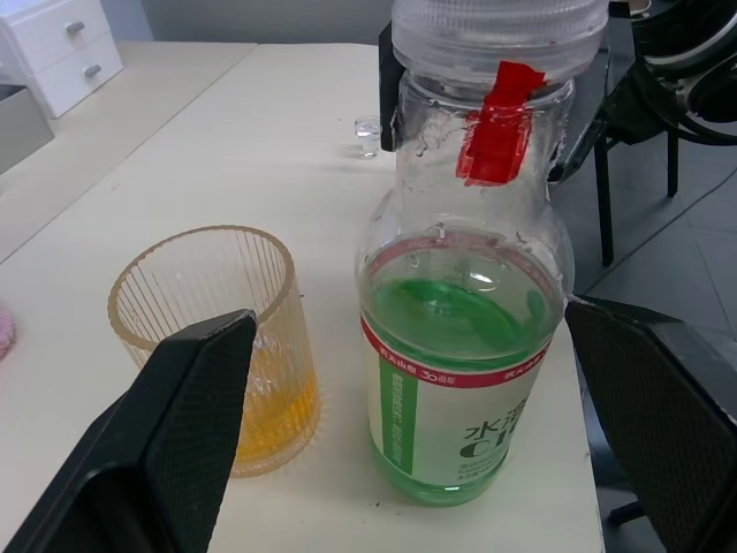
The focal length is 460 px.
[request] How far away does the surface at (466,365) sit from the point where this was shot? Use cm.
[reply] roughly 12.6 cm
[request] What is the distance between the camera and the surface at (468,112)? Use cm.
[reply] roughly 9.1 cm
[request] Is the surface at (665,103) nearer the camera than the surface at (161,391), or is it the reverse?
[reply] the surface at (161,391)
